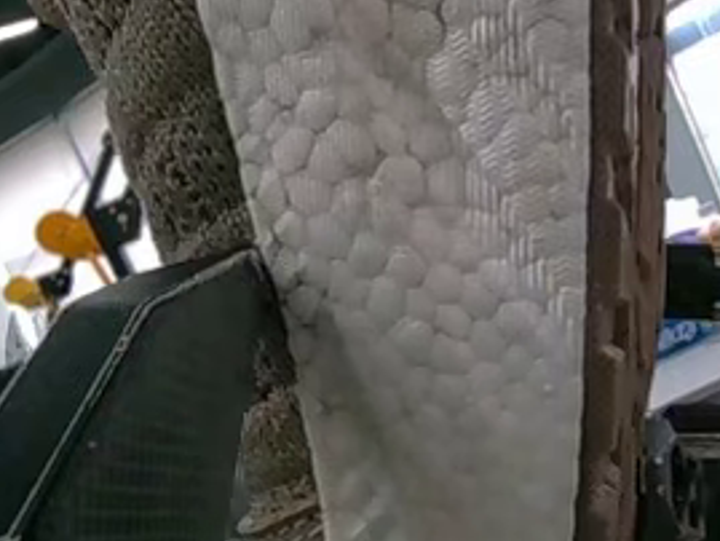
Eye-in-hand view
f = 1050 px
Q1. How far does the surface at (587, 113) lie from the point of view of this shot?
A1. approximately 8.8 cm

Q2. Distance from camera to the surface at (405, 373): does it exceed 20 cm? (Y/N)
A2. N

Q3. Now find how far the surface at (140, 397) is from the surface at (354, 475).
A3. approximately 3.5 cm

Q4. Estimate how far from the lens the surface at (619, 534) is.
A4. approximately 10.6 cm

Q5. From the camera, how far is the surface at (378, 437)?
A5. approximately 10.5 cm

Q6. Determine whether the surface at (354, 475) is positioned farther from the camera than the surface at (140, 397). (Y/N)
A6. Y

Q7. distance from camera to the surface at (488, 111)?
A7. approximately 9.0 cm

